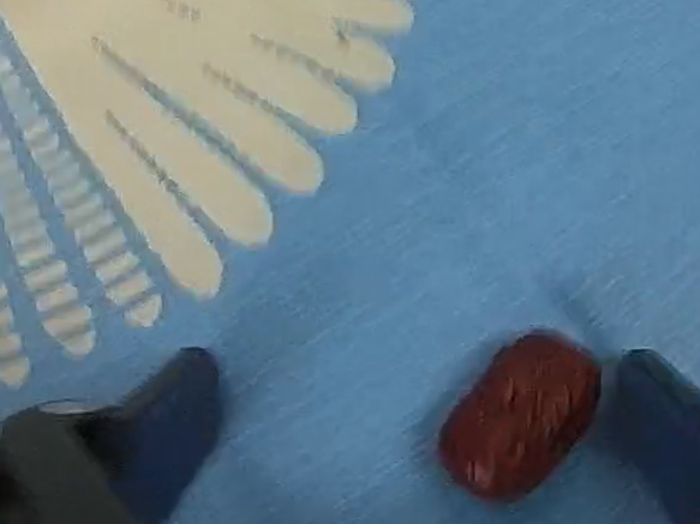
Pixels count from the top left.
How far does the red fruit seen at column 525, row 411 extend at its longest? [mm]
approx. 27 mm
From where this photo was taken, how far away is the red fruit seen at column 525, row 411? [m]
approx. 0.127 m
